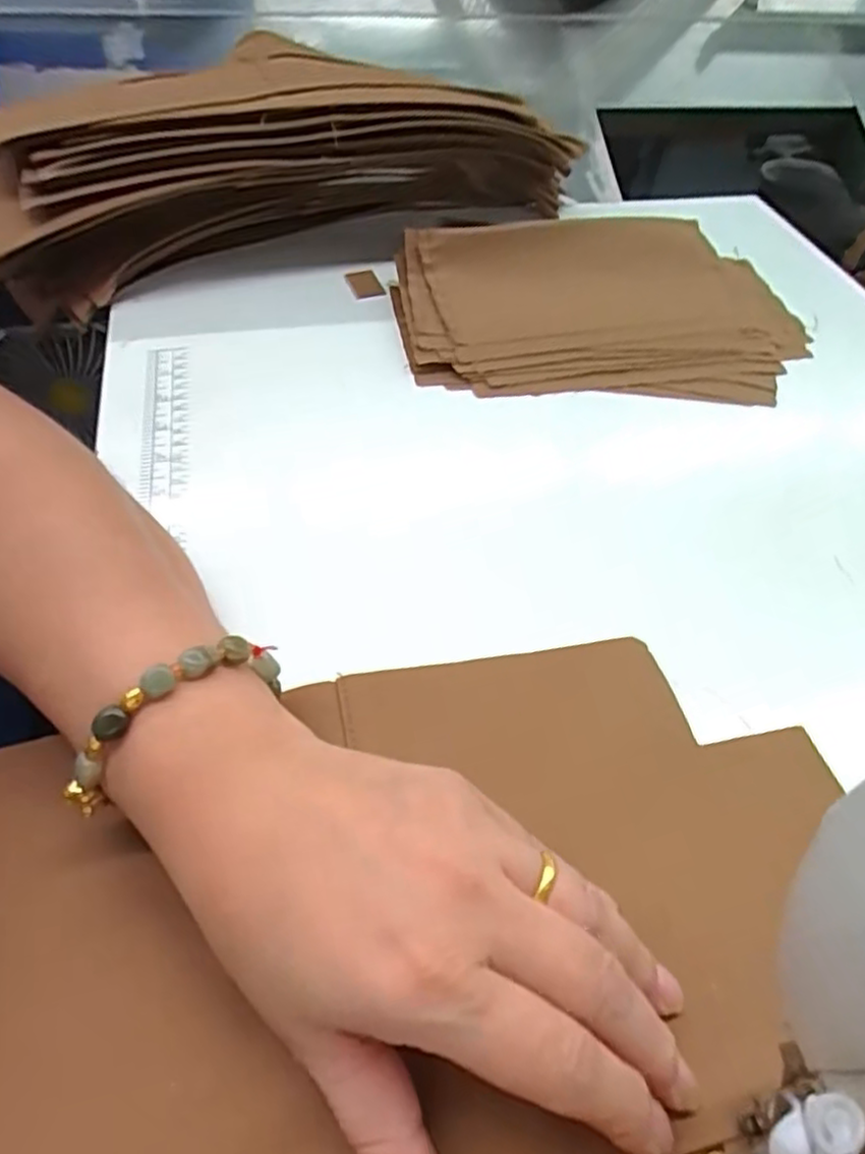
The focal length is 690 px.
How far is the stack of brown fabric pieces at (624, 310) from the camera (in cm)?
44.9
